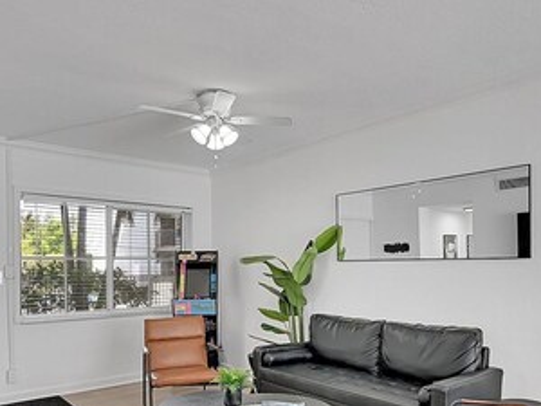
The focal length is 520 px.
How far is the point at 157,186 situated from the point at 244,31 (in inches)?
138

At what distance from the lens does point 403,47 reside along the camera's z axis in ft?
9.98

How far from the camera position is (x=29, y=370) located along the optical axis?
16.3 ft

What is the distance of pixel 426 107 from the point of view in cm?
408

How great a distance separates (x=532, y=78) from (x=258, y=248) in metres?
3.23

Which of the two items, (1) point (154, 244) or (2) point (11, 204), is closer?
(2) point (11, 204)

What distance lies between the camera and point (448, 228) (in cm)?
389

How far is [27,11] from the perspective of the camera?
8.74ft

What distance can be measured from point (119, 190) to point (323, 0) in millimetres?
3805

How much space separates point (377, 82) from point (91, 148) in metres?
3.13

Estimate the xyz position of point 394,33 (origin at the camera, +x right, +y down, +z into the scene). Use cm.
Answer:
(66, -88, 286)

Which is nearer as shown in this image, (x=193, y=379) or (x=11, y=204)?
(x=193, y=379)

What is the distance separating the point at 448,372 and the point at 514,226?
1.10m

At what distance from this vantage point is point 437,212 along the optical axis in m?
3.99

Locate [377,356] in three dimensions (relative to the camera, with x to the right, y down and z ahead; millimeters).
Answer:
(856, 1227, 3963)

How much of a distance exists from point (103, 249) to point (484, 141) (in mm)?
3993

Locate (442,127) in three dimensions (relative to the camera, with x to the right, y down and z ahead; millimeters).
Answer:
(1317, -558, 4000)

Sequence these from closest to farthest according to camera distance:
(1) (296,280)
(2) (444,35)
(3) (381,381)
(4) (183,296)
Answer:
(2) (444,35) → (3) (381,381) → (1) (296,280) → (4) (183,296)

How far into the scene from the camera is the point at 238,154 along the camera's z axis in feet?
18.4

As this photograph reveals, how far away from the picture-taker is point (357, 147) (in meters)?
4.69

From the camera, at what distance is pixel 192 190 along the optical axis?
21.0 ft

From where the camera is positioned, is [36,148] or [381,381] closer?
[381,381]

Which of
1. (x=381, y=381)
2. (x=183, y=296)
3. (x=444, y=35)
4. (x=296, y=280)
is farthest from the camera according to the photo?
(x=183, y=296)
